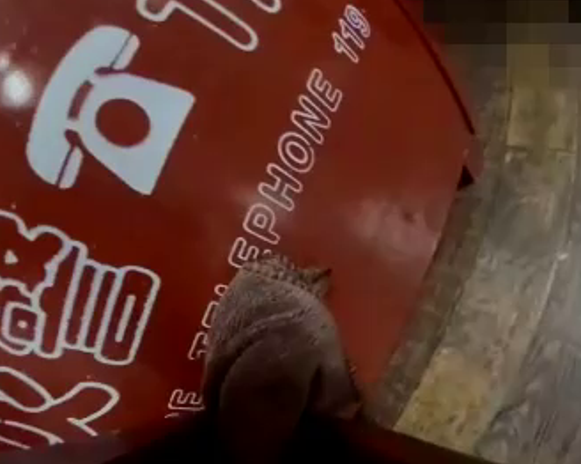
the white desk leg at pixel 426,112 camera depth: not visible
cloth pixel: 255,351
